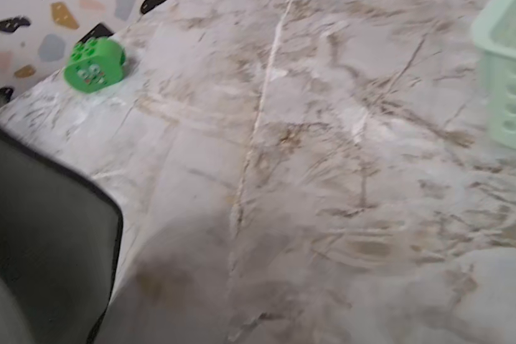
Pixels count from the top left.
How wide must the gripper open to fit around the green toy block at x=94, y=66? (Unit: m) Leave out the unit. 0.068
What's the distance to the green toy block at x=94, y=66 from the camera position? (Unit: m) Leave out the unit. 0.453
